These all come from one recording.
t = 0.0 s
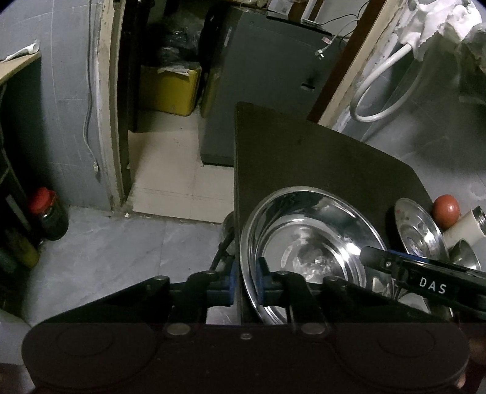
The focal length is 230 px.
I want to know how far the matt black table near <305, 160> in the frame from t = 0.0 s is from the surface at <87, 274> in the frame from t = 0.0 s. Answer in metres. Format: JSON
{"value_m": 0.910}
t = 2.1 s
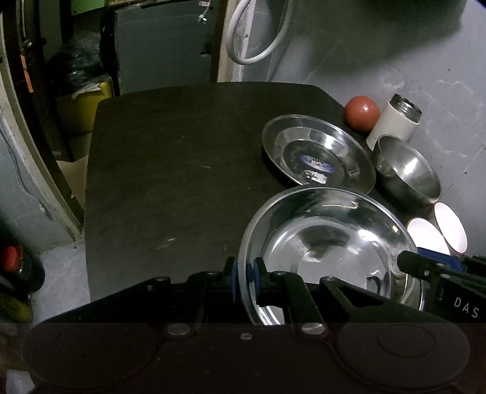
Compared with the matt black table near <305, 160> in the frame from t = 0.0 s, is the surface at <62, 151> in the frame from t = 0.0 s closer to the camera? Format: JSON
{"value": false}
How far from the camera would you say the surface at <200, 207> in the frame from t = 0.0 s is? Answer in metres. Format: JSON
{"value_m": 1.118}
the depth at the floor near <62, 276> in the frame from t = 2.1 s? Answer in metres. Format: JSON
{"value_m": 0.763}
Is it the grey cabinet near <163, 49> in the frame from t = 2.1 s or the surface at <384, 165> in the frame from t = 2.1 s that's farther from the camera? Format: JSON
{"value": "grey cabinet near <163, 49> in the frame from t = 2.1 s"}
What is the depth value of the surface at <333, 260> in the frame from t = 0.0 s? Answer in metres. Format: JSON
{"value_m": 0.203}
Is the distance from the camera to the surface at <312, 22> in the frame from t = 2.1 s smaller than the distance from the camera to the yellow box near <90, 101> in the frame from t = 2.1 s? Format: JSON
{"value": true}
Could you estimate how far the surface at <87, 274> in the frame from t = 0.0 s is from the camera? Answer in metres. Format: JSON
{"value_m": 0.739}
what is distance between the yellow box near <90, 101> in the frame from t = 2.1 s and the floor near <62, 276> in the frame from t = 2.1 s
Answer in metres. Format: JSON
{"value_m": 1.054}
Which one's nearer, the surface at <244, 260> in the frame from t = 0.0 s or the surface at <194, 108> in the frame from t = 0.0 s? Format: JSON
{"value": "surface at <244, 260> in the frame from t = 0.0 s"}
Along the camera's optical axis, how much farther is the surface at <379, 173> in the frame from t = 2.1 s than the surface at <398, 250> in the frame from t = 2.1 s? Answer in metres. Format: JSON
{"value_m": 0.093}
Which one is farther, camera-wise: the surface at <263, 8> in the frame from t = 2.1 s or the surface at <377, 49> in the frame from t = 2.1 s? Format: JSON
{"value": "surface at <263, 8> in the frame from t = 2.1 s"}
